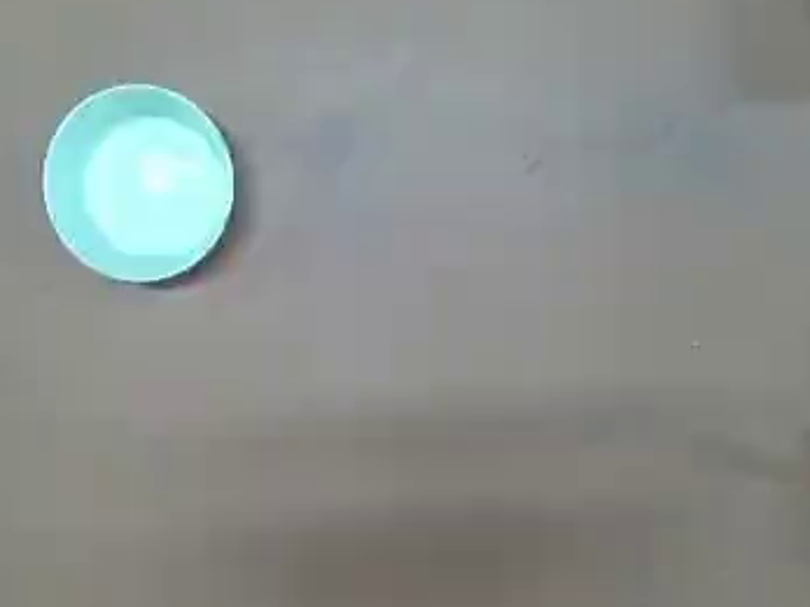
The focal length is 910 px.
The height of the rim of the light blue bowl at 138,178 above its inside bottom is 4 cm.
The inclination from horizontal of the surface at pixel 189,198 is 3 degrees.
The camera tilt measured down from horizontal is 86 degrees.
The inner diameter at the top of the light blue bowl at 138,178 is 11 cm.
